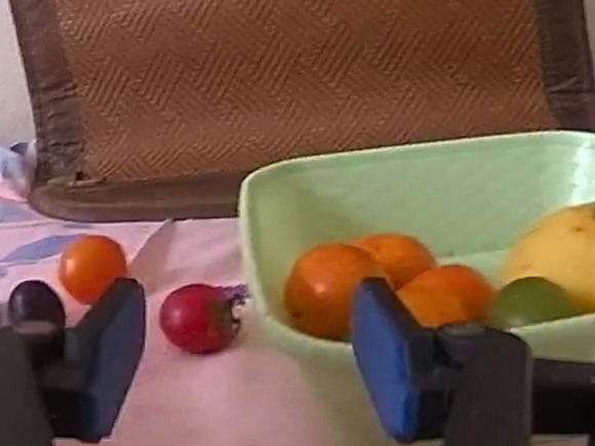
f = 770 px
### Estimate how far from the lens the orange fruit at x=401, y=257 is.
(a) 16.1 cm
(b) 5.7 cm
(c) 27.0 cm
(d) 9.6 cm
(c) 27.0 cm

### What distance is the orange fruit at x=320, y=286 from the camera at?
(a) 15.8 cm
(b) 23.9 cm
(b) 23.9 cm

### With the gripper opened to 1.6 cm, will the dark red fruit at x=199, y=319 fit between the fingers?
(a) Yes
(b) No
(b) No

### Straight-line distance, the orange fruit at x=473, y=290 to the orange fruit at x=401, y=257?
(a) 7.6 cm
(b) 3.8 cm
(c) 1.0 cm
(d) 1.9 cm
(b) 3.8 cm

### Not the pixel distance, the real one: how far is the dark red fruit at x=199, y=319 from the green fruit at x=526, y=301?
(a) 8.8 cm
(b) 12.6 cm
(b) 12.6 cm

